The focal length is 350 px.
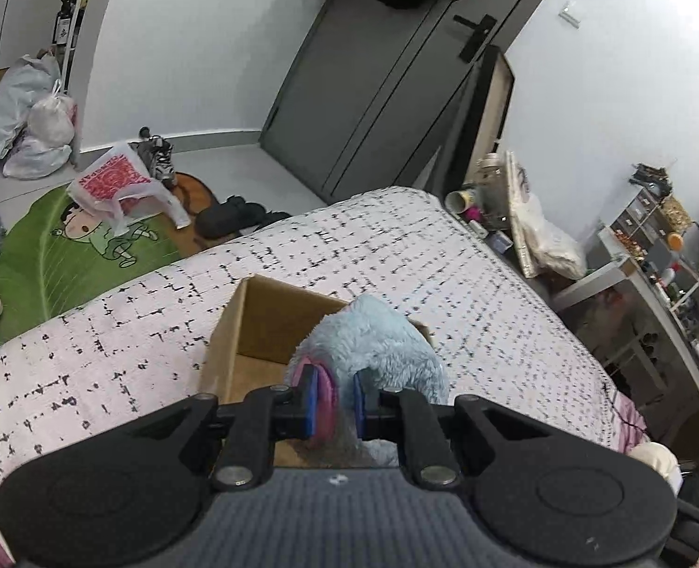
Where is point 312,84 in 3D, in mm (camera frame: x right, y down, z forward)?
(-154, -879, 1350)

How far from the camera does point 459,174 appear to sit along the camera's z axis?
2.793ft

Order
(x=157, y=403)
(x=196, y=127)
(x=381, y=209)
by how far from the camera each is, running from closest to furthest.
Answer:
1. (x=157, y=403)
2. (x=381, y=209)
3. (x=196, y=127)

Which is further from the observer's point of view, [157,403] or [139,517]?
[157,403]

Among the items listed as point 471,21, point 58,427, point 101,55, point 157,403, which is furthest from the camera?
point 471,21

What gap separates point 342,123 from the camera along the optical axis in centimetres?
135.1

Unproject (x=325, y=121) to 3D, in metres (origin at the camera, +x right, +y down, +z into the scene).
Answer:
(-0.098, -0.700, 1.386)

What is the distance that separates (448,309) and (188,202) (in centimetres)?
94.8

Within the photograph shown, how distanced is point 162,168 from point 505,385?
3.717ft

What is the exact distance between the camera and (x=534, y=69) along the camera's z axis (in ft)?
2.907

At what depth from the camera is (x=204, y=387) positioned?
220mm

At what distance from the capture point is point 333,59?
4.123ft

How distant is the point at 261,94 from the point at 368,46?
52.7 centimetres

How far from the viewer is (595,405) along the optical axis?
1.689ft

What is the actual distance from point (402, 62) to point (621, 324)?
1.203 m

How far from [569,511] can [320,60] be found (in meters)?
1.609

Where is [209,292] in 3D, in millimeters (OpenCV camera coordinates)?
(-131, 8, 311)

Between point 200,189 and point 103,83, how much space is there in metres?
0.542

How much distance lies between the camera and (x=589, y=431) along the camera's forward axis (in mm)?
446

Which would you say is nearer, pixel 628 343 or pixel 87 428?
pixel 87 428

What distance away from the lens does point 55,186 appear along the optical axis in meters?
0.785

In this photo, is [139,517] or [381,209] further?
[381,209]

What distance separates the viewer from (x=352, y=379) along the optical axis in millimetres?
138
